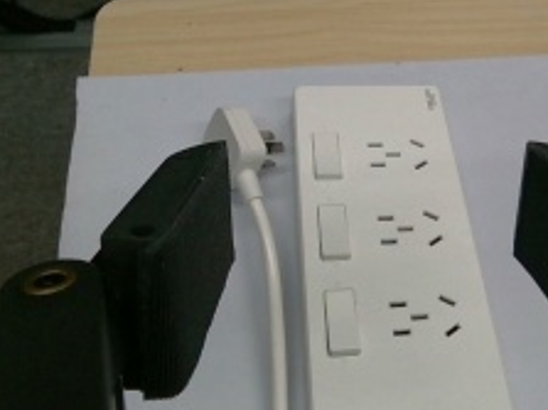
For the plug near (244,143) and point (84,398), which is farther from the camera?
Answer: It's the plug near (244,143).
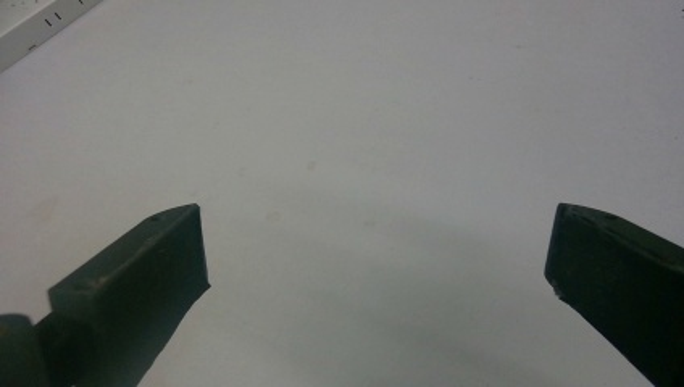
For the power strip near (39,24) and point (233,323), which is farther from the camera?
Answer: It's the power strip near (39,24).
